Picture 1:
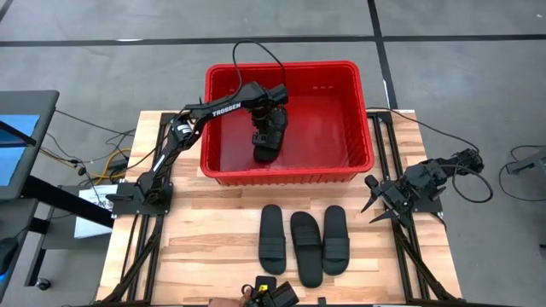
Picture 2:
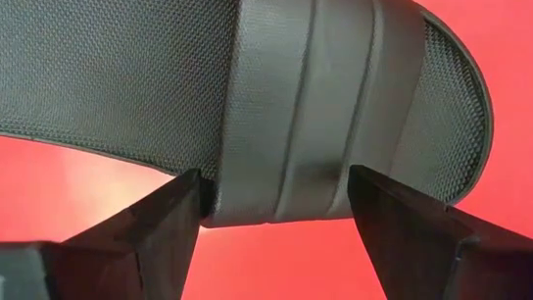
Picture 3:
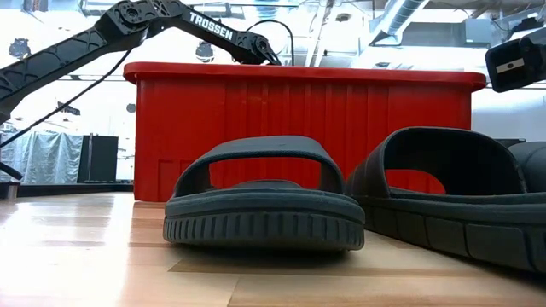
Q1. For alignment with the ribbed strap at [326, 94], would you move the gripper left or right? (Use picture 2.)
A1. Right

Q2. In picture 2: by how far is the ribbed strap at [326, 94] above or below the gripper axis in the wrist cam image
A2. Up 3.1 cm

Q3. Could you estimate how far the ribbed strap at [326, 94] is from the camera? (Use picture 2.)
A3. ~10.0 cm

